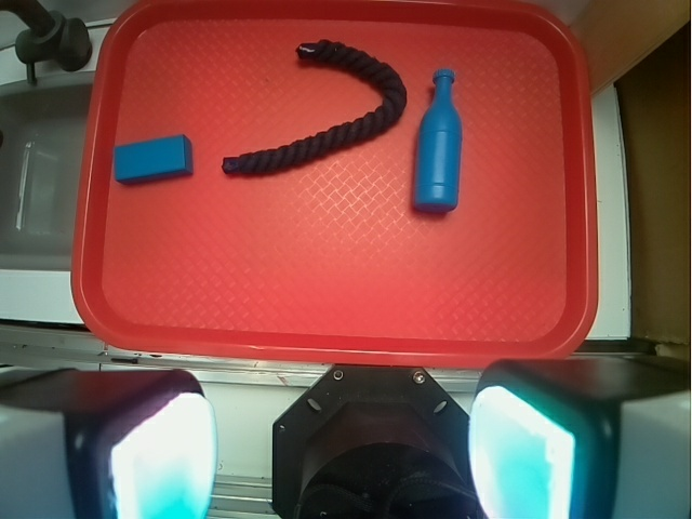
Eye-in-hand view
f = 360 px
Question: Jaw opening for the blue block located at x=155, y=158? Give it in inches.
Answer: 1.3 in

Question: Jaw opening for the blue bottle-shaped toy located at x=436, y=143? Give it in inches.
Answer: 1.2 in

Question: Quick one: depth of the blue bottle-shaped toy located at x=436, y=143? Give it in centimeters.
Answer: 26.5 cm

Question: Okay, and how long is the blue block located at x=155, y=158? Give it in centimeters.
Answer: 6.6 cm

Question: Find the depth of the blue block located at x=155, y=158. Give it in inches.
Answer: 11.0 in

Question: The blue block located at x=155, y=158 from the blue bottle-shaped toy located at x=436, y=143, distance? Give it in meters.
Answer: 0.220 m

